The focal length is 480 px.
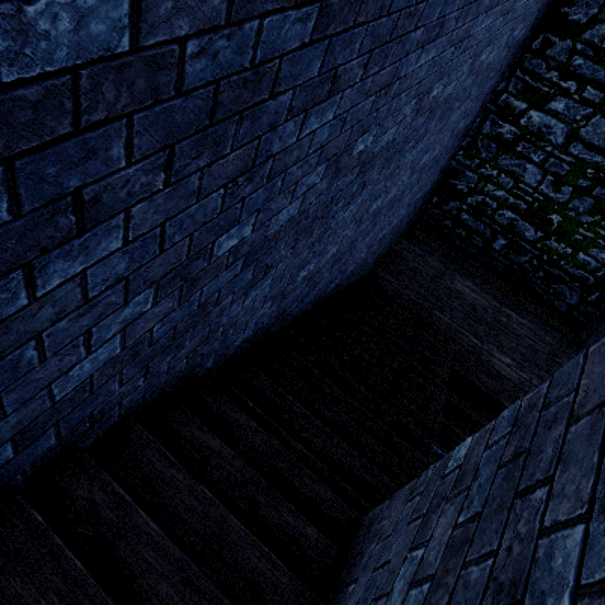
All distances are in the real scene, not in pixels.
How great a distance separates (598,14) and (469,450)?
7.91 meters

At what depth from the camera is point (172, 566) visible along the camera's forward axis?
7.80 ft

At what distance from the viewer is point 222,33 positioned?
139 cm

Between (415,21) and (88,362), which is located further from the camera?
(415,21)

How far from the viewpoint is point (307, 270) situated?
4.67 m

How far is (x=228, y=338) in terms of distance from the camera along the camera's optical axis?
3.81m

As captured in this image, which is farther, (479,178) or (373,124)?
(479,178)

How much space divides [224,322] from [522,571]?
95.7 inches

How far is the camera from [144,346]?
248 cm

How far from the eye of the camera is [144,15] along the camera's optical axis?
1.10 metres

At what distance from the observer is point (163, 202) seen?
1745mm

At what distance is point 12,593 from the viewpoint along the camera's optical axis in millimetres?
1997

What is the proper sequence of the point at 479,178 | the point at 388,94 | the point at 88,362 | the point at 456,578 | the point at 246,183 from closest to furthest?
the point at 456,578 → the point at 88,362 → the point at 246,183 → the point at 388,94 → the point at 479,178

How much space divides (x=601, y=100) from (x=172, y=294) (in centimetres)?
836

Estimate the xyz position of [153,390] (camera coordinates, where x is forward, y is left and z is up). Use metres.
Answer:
(3.06, 0.95, -0.52)

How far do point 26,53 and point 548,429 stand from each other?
182cm

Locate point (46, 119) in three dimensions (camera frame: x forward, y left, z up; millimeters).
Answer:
(1069, 616, 439)

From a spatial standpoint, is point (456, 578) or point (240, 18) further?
point (456, 578)

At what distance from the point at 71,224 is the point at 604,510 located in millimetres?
1526

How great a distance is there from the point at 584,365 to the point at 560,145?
8212 mm

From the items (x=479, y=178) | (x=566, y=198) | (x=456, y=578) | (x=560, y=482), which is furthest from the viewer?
(x=479, y=178)

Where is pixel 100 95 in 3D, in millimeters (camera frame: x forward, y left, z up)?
(1155, 525, 537)

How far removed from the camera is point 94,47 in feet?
3.42
